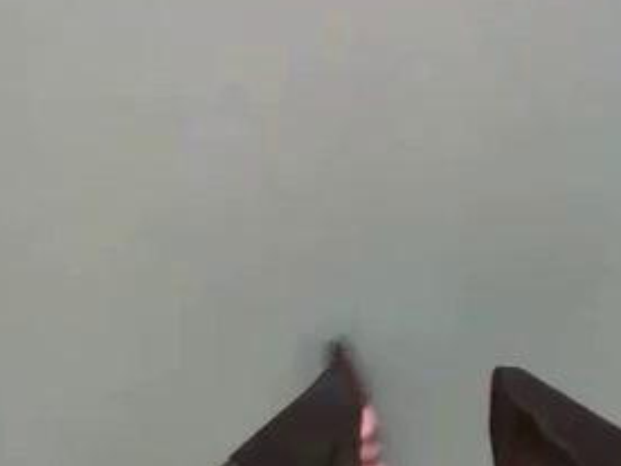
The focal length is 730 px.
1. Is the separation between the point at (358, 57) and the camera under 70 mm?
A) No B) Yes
A) No
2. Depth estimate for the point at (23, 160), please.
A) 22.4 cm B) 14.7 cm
B) 14.7 cm
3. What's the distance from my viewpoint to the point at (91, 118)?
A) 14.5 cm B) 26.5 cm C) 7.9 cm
A) 14.5 cm
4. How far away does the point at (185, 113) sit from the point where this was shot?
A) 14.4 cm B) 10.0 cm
A) 14.4 cm
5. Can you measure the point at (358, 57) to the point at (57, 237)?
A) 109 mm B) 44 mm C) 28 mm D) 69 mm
D) 69 mm
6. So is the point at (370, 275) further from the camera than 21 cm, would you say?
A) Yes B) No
B) No
